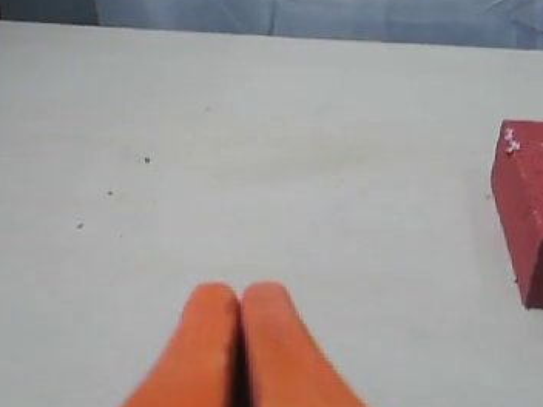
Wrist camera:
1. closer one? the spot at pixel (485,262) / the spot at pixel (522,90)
The spot at pixel (485,262)
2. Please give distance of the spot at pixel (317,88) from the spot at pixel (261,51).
8.4 centimetres
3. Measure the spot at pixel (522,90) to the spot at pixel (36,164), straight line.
38.1 centimetres
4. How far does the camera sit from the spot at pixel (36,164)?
52.5 centimetres
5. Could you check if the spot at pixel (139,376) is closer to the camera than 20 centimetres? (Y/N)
N
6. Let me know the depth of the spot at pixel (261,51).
67.5 centimetres
